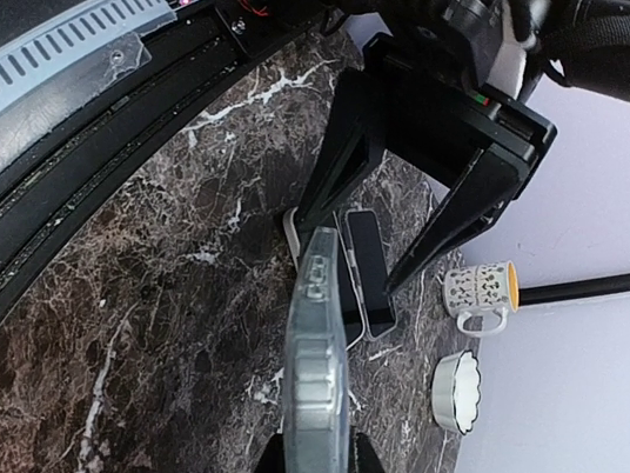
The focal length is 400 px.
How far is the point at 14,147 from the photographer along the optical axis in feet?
0.62

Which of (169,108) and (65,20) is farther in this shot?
(169,108)

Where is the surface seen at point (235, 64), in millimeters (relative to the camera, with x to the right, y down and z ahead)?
(-76, -166, 359)

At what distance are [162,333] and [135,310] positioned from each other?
26mm

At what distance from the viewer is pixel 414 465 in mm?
500

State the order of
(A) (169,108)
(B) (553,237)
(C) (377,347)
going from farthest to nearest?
(B) (553,237)
(C) (377,347)
(A) (169,108)

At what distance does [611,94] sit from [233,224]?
0.28 metres

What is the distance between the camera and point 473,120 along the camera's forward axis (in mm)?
157

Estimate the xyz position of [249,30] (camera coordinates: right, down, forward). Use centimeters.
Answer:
(-6.5, -20.7, 36.5)

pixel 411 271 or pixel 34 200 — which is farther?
pixel 34 200

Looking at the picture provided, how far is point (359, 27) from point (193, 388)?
555 mm

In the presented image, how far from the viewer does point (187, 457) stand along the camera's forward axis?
247 mm

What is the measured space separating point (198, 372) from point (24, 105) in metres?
0.22

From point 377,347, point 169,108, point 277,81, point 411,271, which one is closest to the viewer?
point 411,271

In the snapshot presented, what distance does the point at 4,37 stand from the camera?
0.18m

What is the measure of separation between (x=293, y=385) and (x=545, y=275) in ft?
3.00

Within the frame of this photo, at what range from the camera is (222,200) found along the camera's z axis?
318 mm

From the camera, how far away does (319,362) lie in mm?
64

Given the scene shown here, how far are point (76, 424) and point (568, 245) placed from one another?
0.86 m

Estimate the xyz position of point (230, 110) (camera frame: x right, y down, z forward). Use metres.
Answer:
(-0.075, -0.112, 0.341)

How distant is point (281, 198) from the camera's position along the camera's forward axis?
37.6 cm

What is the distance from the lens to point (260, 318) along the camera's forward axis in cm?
32.9

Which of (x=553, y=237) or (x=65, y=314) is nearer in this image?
(x=65, y=314)
